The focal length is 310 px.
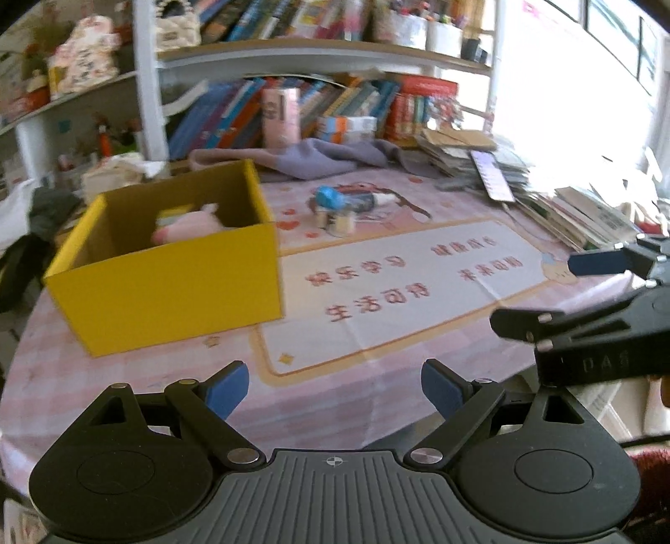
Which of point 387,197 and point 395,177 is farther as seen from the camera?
point 395,177

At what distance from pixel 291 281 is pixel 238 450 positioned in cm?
32.7

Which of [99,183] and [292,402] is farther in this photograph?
[99,183]

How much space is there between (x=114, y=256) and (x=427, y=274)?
1.488ft

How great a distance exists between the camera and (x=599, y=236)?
0.46 metres

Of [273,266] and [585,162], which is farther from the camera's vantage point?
[585,162]

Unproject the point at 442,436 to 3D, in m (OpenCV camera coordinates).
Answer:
(0.025, 0.035, 0.066)

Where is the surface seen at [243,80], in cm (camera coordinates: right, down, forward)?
(-22.6, -50.8, 61.0)

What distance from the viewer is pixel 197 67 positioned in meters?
0.67

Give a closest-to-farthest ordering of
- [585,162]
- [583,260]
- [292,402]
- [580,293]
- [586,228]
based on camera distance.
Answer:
[583,260] < [292,402] < [580,293] < [586,228] < [585,162]

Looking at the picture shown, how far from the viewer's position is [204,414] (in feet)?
0.25

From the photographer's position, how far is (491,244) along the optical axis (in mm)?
476

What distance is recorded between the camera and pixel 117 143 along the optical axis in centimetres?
62.5

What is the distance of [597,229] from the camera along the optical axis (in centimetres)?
46.0

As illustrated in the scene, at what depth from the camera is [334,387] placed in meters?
0.27

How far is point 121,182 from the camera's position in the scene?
1.444 ft

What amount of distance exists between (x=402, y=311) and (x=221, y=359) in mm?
202

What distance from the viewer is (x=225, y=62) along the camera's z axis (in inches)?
26.74

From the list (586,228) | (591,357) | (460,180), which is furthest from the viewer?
(460,180)

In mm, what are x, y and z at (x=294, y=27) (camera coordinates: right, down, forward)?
(-102, -633, 552)

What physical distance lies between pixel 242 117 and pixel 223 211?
388 mm

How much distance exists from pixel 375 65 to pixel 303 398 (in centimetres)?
98.3

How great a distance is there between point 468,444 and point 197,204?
0.45m
